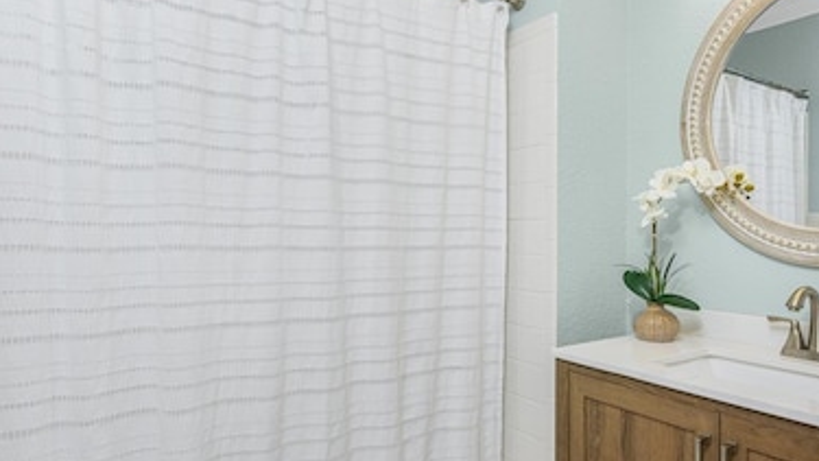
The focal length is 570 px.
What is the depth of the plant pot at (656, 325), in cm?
160.8
